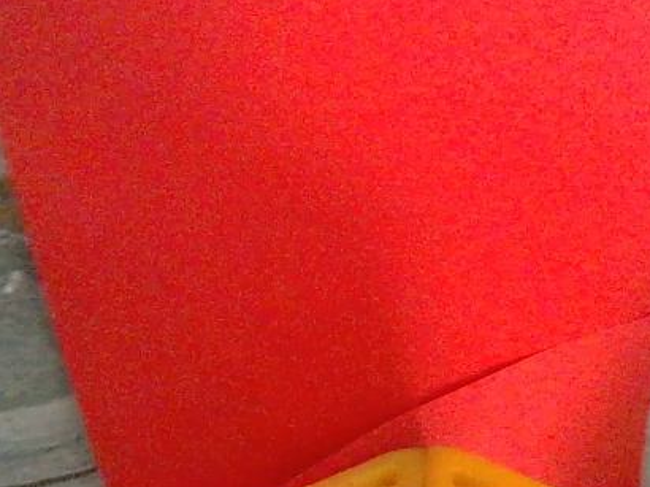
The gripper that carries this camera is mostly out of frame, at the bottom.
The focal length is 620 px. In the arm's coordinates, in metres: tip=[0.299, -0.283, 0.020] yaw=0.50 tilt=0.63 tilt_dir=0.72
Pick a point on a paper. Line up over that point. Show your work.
Paper: pixel (357, 138)
Where the gripper would land: (411, 475)
Gap right in the picture: about -0.008 m
Gap up in the picture: about 0.052 m
Picture right, in the arm's axes = (cos(yaw), sin(yaw)) = (cos(0.50), sin(0.50)) = (0.878, 0.479)
Picture up, in the arm's axes = (-sin(yaw), cos(yaw)) = (-0.479, 0.878)
Move = gap right * picture right + gap up * picture up = -0.008 * (0.878, 0.479) + 0.052 * (-0.479, 0.878) = (-0.032, 0.042) m
Target = tip + move = (0.299, -0.283) + (-0.032, 0.042) = (0.267, -0.241) m
Distance to move = sqrt((-0.032)^2 + 0.042^2) = 0.053 m
Already lined up (within 0.02 m)? 0.053 >= 0.02, so no
